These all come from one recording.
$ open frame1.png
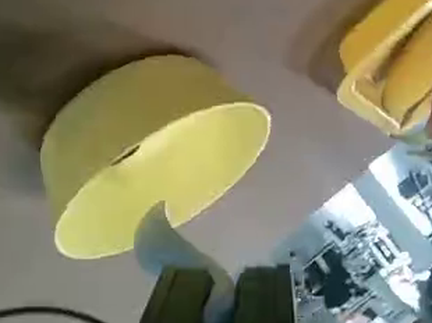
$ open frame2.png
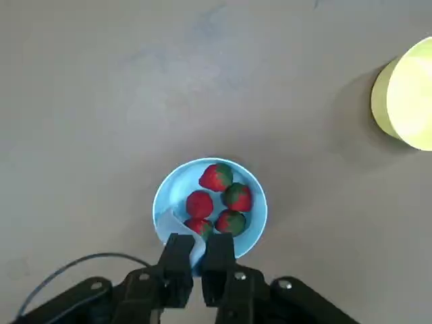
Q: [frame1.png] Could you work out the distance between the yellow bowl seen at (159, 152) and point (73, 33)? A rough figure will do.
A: roughly 12 cm
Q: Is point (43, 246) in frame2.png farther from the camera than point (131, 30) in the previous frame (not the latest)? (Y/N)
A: Y
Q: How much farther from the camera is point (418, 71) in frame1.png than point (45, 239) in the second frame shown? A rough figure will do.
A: 9 cm
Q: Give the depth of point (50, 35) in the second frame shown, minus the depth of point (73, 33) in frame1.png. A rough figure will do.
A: 6 cm
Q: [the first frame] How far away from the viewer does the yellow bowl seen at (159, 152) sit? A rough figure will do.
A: roughly 32 cm
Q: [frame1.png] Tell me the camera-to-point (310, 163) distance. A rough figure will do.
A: roughly 56 cm
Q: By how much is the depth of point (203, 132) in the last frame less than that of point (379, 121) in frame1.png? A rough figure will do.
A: 15 cm
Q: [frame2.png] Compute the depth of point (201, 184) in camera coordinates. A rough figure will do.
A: roughly 30 cm
